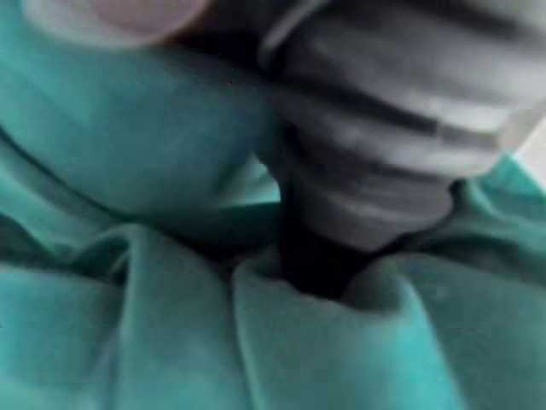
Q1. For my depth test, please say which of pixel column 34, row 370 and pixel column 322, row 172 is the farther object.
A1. pixel column 322, row 172

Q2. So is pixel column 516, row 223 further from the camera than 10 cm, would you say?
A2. no

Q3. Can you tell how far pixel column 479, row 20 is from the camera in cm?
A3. 4.6

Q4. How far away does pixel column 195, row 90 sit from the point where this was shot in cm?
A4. 7.6

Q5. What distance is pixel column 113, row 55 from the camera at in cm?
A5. 7.9

